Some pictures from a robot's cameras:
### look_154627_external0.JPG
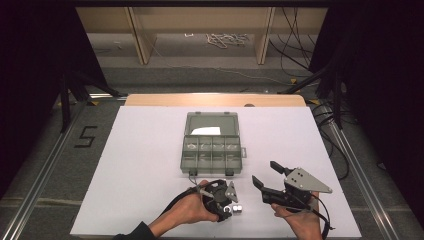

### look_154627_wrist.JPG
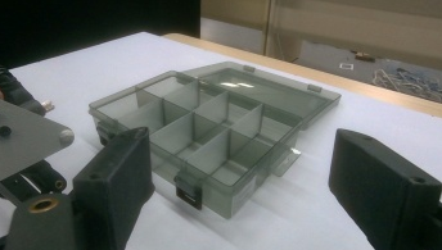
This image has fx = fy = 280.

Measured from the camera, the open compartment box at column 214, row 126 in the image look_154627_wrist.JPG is 0.284 m away.
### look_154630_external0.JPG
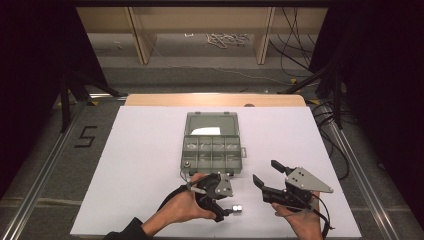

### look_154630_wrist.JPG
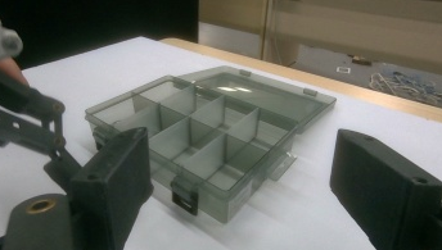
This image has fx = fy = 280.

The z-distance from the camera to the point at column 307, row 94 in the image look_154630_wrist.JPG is 0.432 m.
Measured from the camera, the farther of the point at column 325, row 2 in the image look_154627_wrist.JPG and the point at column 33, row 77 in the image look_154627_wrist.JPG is the point at column 325, row 2 in the image look_154627_wrist.JPG.
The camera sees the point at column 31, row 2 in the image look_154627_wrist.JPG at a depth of 0.783 m.
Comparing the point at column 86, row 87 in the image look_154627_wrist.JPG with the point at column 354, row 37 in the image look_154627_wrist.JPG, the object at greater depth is the point at column 354, row 37 in the image look_154627_wrist.JPG.
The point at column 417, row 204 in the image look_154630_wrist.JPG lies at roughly 0.068 m from the camera.
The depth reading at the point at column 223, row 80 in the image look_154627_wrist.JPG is 0.448 m.
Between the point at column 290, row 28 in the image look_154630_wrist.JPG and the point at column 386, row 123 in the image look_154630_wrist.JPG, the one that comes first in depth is the point at column 386, row 123 in the image look_154630_wrist.JPG.
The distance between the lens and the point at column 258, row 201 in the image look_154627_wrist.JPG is 0.251 m.
